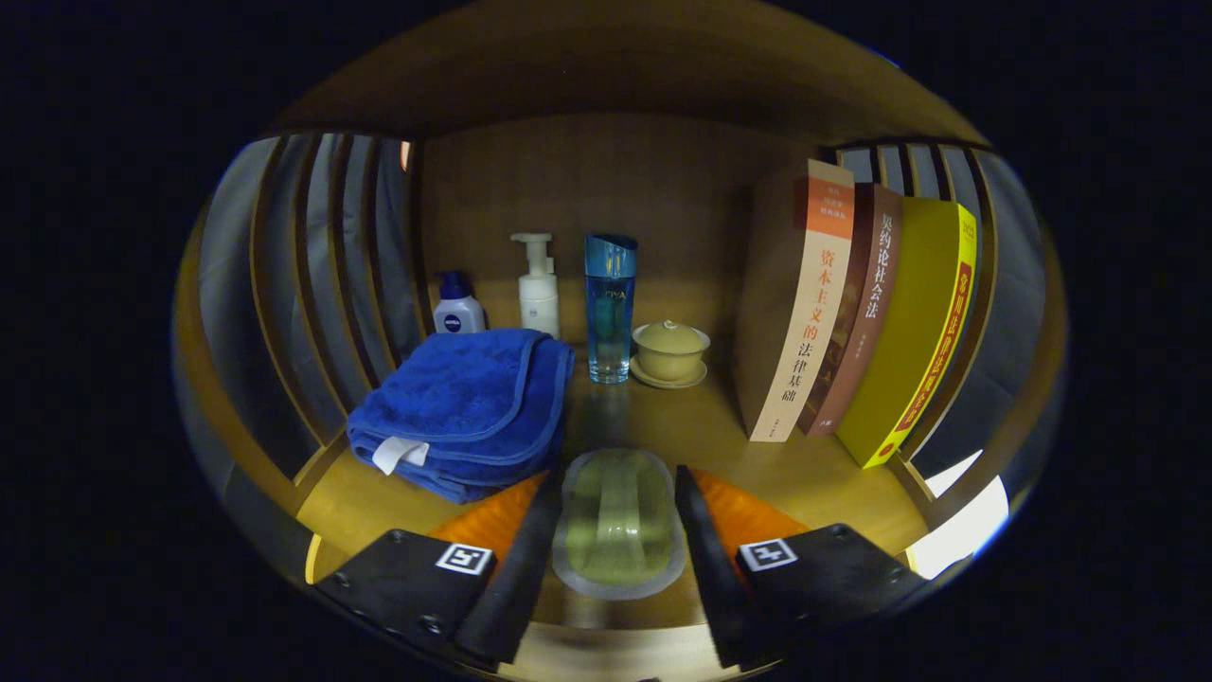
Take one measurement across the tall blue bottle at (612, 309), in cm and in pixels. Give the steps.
True size ≈ 5.0 cm
Edge pixels: (586, 309), (633, 310)
Size in pixels = √((633 - 586)² + (310 - 309)²) = 47 px
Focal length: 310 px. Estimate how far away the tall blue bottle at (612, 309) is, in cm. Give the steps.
Distance from the camera = focal length · true size / size in pixels = 310 · 5.0 / 47 = 33.0 cm
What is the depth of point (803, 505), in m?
0.184
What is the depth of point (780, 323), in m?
0.227
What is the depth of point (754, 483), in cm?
21.5
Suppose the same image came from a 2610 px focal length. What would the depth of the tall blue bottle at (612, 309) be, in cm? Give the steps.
Distance from the camera = focal length · true size / size in pixels = 2610 · 5.0 / 47 = 277.7 cm
